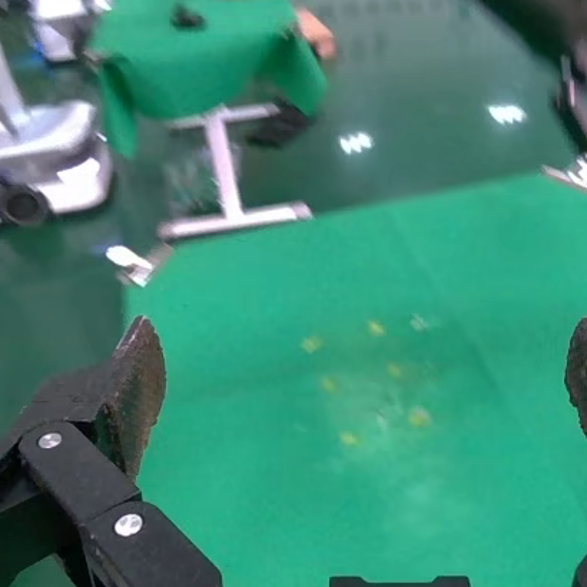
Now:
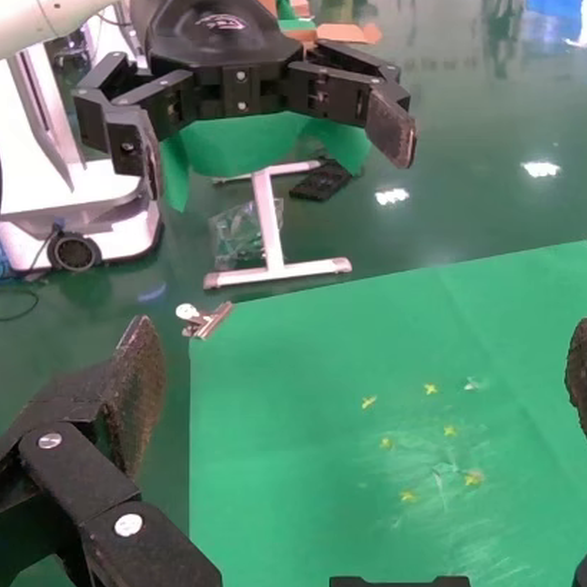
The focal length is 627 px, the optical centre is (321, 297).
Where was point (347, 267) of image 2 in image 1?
[306, 212]
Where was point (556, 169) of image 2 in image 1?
[517, 111]
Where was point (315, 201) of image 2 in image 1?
[274, 147]
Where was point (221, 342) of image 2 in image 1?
[161, 288]
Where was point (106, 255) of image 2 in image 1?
[57, 208]
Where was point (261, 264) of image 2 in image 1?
[217, 211]
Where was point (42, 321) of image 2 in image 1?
out of view
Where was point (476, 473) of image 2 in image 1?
[420, 413]
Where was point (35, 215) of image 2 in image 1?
out of view
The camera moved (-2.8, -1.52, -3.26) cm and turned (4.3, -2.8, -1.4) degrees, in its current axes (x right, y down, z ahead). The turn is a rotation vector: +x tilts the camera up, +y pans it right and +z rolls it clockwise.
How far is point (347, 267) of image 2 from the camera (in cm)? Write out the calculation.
Same point in image 1: (306, 212)
Lens distortion: small
Corrected for the turn = (306, 212) rotated by (-4.3, 2.8, 1.4) degrees = (338, 260)
Parallax in x = 338 − 347 = -9 px, too small to triangulate
Depth by eye ≈ 199.1 cm
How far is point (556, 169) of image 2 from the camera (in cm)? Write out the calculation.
Same point in image 1: (517, 111)
Lens distortion: small
Corrected for the turn = (517, 111) rotated by (-4.3, 2.8, 1.4) degrees = (551, 164)
Parallax in x = 551 − 556 = -5 px, too small to triangulate
Depth by eye ≈ 241.7 cm
